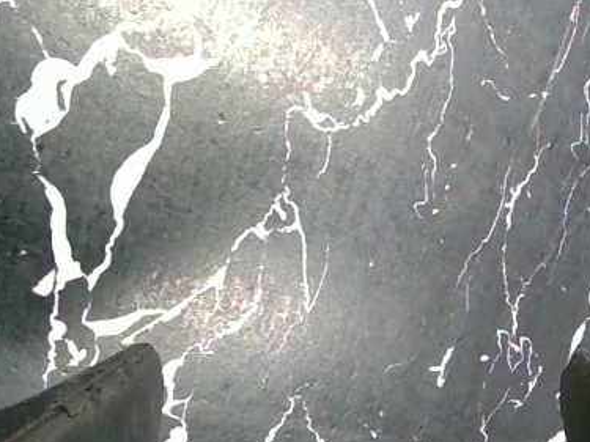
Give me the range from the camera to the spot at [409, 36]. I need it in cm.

Maybe 21.8 centimetres.

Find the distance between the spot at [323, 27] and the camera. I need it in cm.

20.6 centimetres.

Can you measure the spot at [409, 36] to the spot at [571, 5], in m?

My estimate is 0.067 metres.

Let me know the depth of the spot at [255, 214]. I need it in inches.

About 8.3 inches from the camera.

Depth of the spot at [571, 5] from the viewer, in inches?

Around 9.4 inches.

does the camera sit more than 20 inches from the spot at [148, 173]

no

